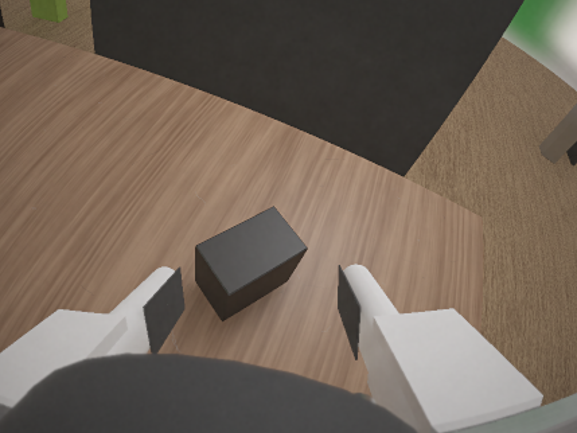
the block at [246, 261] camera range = 0.19 metres
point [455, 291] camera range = 0.28 metres
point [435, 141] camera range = 1.61 metres
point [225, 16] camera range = 0.61 metres
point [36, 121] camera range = 0.27 metres
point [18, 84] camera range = 0.29 metres
